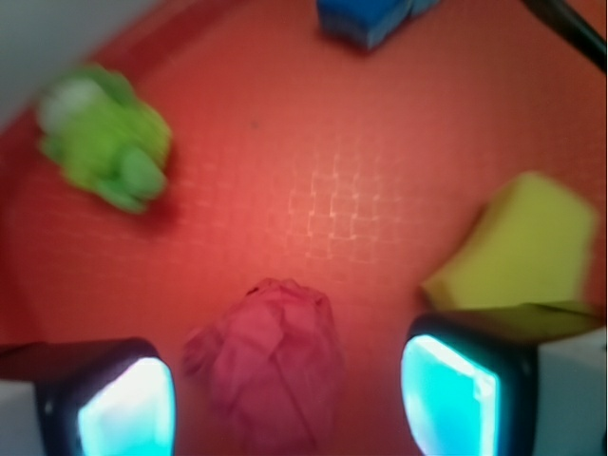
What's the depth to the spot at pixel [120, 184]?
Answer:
11 cm.
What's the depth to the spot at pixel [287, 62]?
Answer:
14 cm.
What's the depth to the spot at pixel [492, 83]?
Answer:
13 cm.
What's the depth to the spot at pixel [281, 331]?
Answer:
8 cm.
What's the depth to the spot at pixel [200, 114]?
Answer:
14 cm.
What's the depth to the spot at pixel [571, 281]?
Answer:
8 cm.
